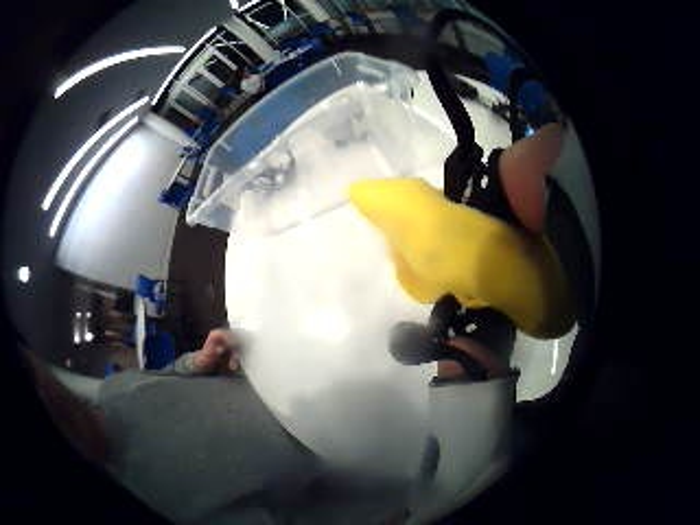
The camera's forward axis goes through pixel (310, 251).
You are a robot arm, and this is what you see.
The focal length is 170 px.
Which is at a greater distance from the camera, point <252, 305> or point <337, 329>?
point <252, 305>
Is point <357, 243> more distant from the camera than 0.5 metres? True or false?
False
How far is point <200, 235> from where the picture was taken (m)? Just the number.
2.297
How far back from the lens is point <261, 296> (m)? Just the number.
0.362
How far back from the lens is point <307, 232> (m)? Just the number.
0.348
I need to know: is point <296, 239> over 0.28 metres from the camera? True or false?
True
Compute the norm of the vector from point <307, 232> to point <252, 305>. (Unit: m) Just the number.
0.207
